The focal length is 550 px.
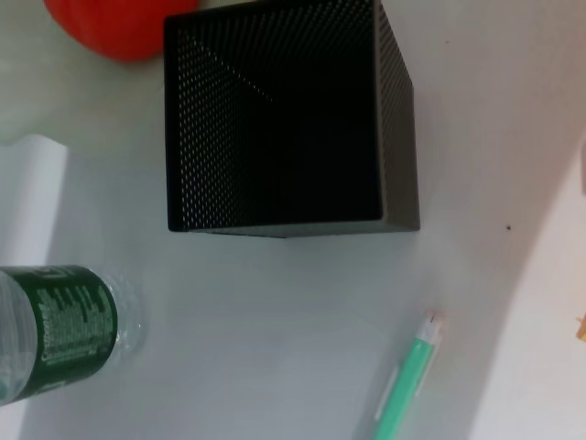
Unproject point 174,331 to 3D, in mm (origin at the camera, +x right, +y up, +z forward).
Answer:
(-68, -60, 302)

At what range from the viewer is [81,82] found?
32.4cm

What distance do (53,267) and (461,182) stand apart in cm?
19.9

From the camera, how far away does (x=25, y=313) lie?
0.750 ft

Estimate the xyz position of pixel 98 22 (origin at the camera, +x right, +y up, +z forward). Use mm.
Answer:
(-98, 98, 275)

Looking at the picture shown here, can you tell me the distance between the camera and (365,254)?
10.72 inches

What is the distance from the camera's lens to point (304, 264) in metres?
0.282

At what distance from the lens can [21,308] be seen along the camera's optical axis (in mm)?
228

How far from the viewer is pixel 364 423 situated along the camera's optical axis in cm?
26.7

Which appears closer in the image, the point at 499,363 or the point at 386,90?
the point at 386,90

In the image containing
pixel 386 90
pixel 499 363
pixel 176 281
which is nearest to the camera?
pixel 386 90

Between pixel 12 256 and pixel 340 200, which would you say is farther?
pixel 12 256

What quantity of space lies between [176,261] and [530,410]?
189 millimetres

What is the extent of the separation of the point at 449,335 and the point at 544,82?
0.122m

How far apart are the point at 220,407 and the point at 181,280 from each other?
0.070 m

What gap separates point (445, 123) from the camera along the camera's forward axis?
0.868ft

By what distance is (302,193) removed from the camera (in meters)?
0.282

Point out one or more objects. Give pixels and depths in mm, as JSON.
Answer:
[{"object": "art knife", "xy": [402, 385], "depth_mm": 250}, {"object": "pen holder", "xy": [276, 118], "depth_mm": 287}]
